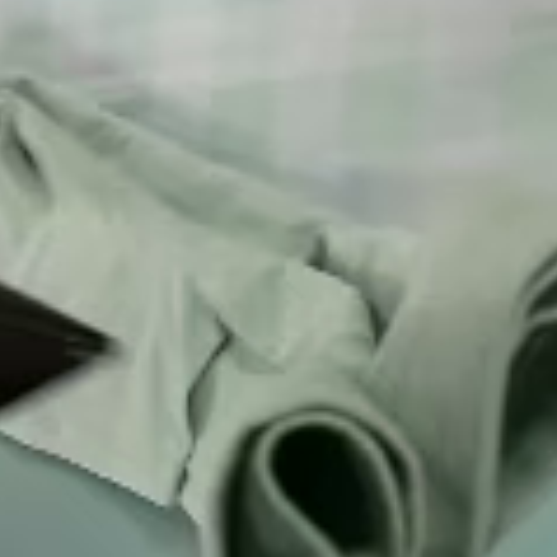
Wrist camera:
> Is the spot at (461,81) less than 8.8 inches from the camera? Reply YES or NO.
NO.
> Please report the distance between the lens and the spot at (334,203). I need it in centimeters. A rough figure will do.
Roughly 51 centimeters from the viewpoint.
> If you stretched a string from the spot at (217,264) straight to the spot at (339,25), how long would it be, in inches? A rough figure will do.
Around 5 inches, point to point.
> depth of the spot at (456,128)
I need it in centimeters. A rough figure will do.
Depth: 49 centimeters.
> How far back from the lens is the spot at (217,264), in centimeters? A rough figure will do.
Its depth is about 53 centimeters.
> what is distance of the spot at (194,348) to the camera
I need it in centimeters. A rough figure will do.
Maybe 53 centimeters.
